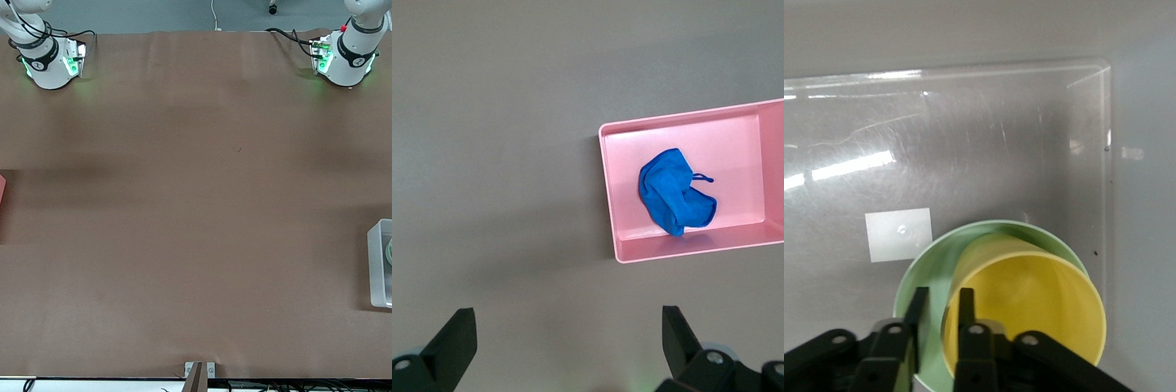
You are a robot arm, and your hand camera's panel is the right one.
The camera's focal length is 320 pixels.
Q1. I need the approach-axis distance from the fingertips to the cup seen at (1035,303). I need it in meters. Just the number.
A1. 0.046

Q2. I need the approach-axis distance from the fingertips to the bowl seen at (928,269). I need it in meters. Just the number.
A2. 0.044

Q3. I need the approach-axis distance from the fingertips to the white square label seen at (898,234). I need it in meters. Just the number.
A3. 0.062

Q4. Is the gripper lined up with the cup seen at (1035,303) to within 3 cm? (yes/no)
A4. no

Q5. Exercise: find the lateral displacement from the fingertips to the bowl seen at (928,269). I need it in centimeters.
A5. left 1.2

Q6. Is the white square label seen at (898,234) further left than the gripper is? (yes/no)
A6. yes

